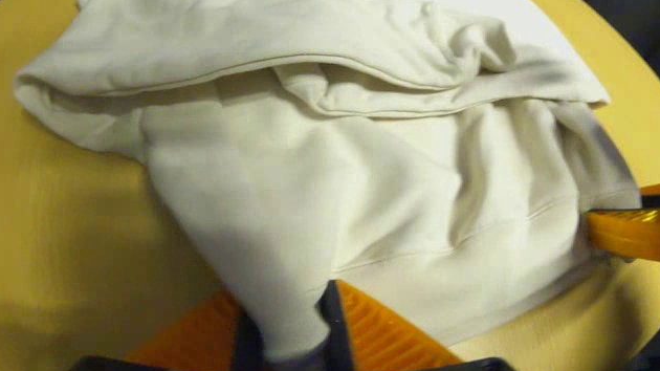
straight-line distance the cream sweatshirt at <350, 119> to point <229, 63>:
2.9in.
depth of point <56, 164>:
6.1in.
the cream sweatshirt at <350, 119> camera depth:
7.3in.
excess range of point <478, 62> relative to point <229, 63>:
1.9in.
